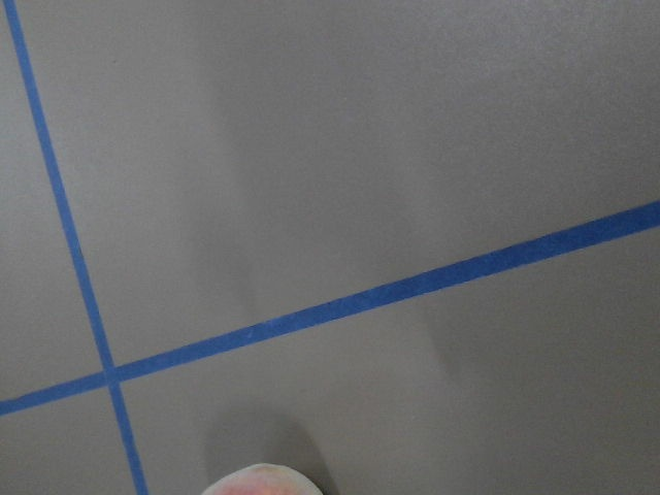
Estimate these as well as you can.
(1) I need to know: is the spot at <48, 40> over 200mm from the camera? Answer yes or no.
Solution: Yes.
(2) Can you tell how far the spot at <468, 271> is from the camera (millimeters)? Leave out the unit.
Solution: 221
(3) Answer this for the image: the spot at <31, 197> closer to the camera than the spot at <324, 256>? Answer yes or no.
Solution: No.
(4) Distance of the spot at <224, 377> from the lens (millimeters)? Leave out the unit.
Solution: 272
(5) Give the depth of the spot at <52, 257> relative to the camera. (Unit: millimeters) Leave out the unit.
Solution: 321
(6) Depth reading at the spot at <339, 315> (millimeters)? Leave out the unit.
Solution: 245
